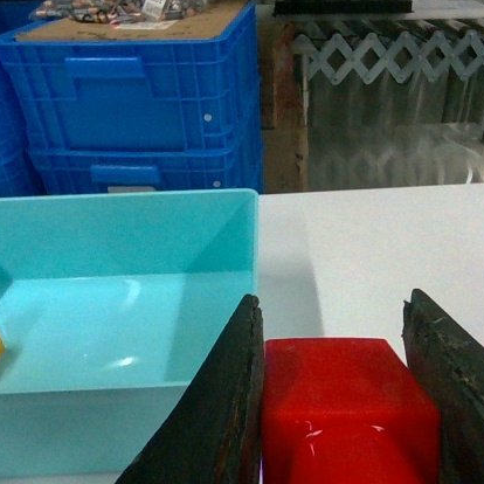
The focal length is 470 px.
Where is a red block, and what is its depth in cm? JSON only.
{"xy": [350, 416], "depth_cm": 7.8}
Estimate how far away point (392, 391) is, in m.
0.083
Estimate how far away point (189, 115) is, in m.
0.663
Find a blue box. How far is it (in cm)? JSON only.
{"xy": [154, 95], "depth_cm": 64.8}
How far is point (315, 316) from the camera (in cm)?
46.2
